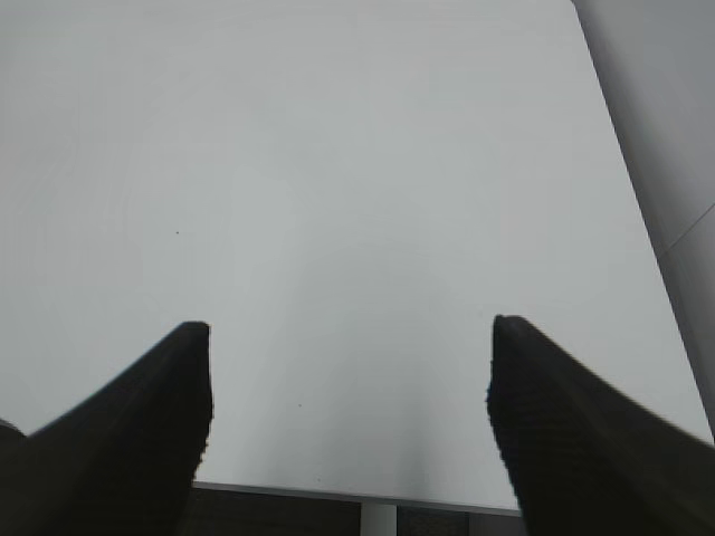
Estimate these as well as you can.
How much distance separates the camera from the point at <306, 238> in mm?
404mm
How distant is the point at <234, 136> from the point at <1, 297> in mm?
203mm
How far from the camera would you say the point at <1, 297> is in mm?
347mm
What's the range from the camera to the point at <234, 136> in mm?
453mm
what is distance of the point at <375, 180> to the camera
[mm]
447mm
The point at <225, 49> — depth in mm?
515mm
